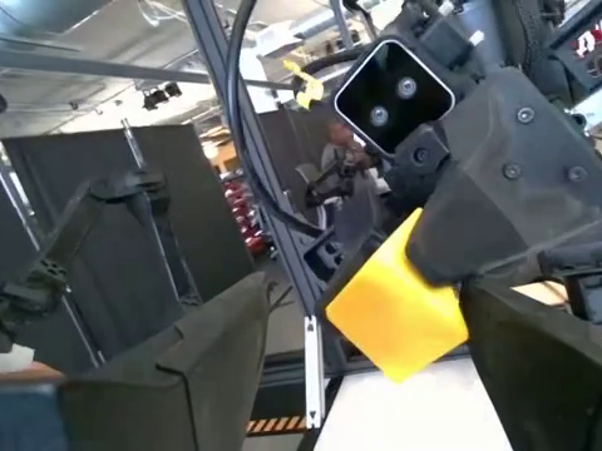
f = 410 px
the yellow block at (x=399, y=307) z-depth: 0.104 metres
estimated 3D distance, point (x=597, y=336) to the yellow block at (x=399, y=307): 0.046 metres
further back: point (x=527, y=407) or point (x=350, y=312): point (x=350, y=312)
